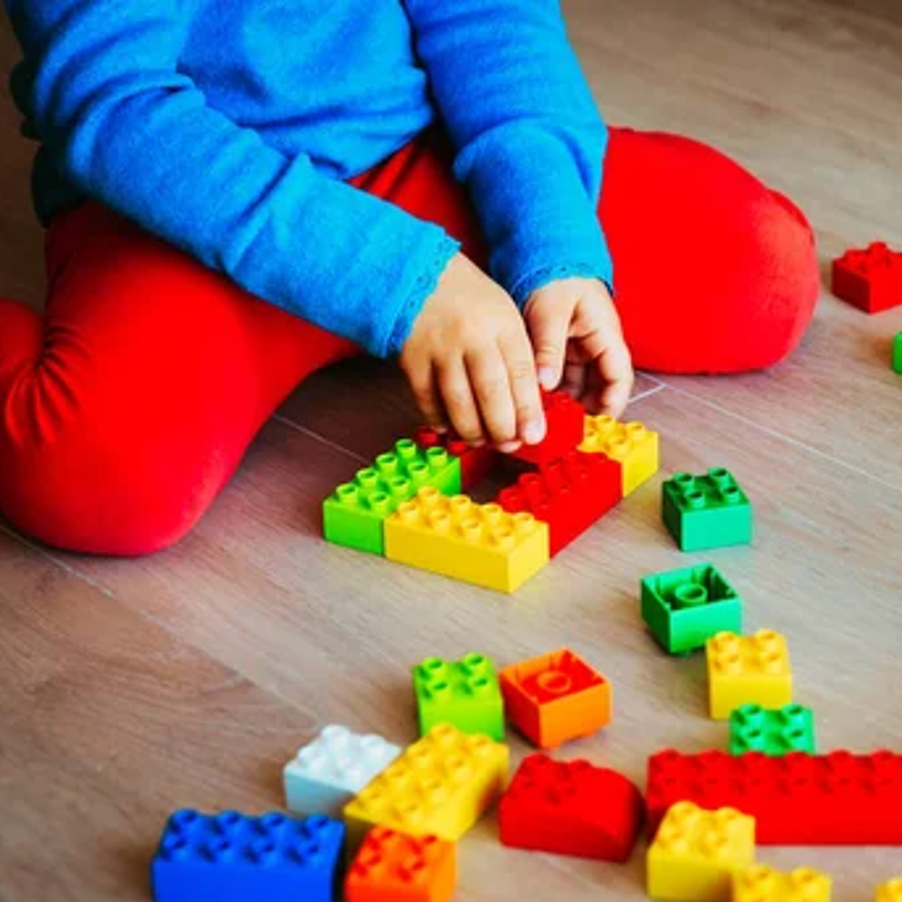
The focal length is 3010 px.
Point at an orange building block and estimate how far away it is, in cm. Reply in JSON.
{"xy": [401, 882], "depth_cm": 103.4}
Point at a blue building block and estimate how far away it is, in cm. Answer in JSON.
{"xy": [248, 863], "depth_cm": 103.9}
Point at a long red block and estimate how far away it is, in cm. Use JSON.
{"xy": [834, 795], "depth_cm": 107.3}
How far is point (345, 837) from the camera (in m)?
1.08
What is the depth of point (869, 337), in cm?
144.3
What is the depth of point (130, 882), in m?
1.06
